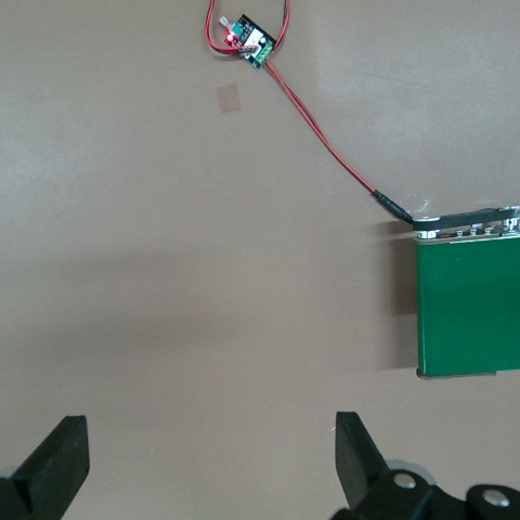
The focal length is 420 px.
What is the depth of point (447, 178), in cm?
48.4
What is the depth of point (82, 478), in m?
0.14
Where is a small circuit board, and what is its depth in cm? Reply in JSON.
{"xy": [245, 33], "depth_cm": 45.8}
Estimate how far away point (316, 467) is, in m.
0.57
